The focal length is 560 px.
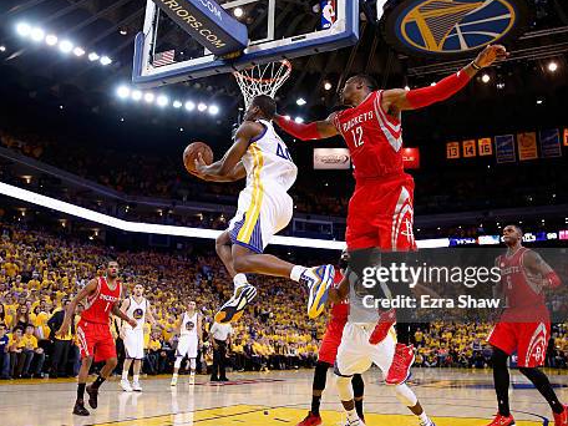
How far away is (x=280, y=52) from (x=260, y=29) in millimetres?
391

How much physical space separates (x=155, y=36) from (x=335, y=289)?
4686 mm

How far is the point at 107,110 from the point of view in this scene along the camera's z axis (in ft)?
91.8

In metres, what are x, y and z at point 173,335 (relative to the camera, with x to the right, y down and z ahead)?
(-3.29, 3.66, 16.84)

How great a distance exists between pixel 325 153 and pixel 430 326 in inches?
414

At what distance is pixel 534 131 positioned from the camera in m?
29.8

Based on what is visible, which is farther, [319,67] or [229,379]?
[319,67]

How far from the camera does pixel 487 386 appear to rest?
13.2 meters

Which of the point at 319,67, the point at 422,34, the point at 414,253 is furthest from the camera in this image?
the point at 319,67

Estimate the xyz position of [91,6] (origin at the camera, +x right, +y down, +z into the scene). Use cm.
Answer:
(-594, -636, 1715)

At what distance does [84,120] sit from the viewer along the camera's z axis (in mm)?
28747

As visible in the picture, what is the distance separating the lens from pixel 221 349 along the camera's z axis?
44.6 feet

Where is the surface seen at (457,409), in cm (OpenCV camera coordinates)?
(252, 285, 826)

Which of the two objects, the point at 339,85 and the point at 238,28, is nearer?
the point at 238,28

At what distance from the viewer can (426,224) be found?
32.5m

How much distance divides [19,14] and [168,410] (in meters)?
15.6

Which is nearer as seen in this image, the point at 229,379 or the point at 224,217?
the point at 229,379

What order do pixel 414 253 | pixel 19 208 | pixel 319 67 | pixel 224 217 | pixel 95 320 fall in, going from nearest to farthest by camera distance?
pixel 414 253 < pixel 95 320 < pixel 319 67 < pixel 19 208 < pixel 224 217

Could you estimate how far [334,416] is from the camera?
23.9 feet

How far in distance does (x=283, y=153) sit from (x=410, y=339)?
22.8 metres

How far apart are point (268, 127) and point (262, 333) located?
1693cm

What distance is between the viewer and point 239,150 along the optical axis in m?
4.38

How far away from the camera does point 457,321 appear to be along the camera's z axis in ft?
87.6
